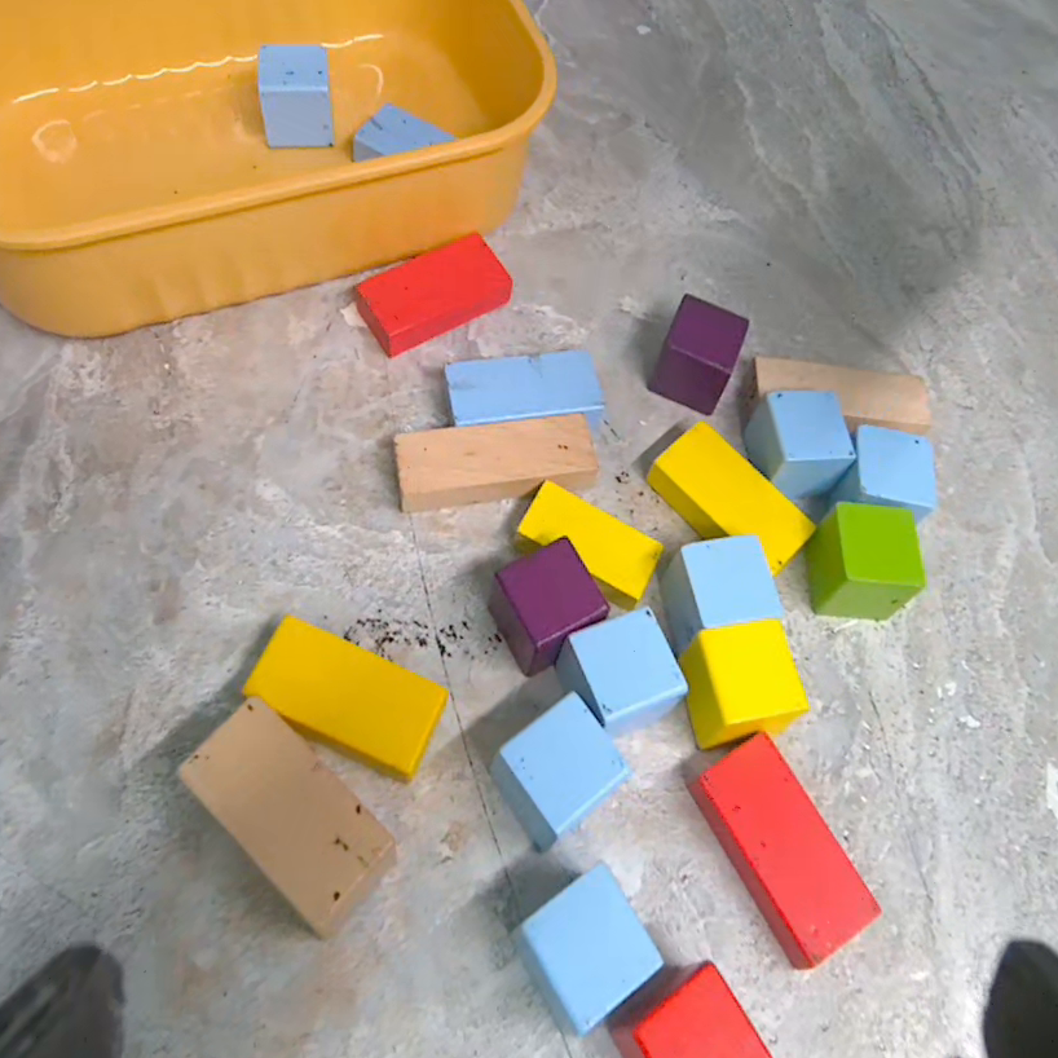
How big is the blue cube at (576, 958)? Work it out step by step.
Actual size ~ 3.1 cm
Edge pixels: (538, 982), (638, 921)
Size in the image = sqrt((638 - 538)**2 + (982 - 921)**2) = 117 px
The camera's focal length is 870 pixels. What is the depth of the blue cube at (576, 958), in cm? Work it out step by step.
Distance from the camera = focal length * actual size / size in the image = 870 * 3.1 / 117 = 23.1 cm
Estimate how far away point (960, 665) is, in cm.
32.9
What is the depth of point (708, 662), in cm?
28.4
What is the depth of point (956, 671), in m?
0.327
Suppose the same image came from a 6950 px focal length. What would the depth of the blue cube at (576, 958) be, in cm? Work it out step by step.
Distance from the camera = focal length * actual size / size in the image = 6950 * 3.1 / 117 = 184.1 cm
